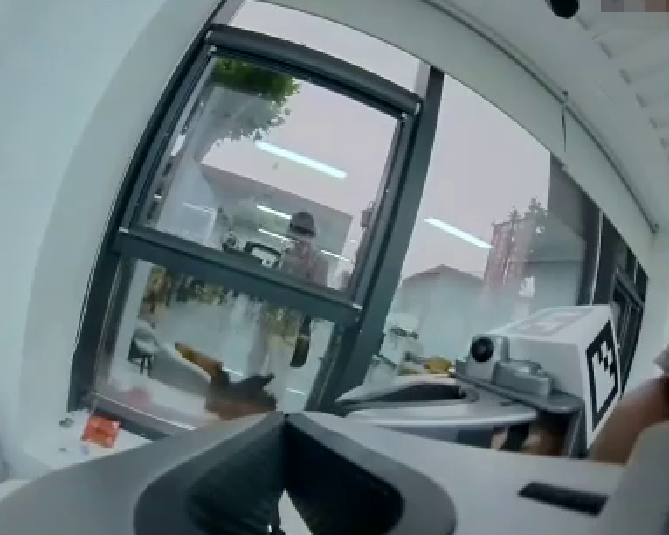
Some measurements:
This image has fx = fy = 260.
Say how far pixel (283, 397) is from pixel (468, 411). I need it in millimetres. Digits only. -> 1155
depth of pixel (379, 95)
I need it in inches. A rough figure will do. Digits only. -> 37
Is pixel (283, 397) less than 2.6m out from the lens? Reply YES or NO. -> YES
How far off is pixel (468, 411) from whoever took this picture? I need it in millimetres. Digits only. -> 118
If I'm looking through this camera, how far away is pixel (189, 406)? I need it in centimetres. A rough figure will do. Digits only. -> 99
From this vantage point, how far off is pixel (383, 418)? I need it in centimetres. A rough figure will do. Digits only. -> 11
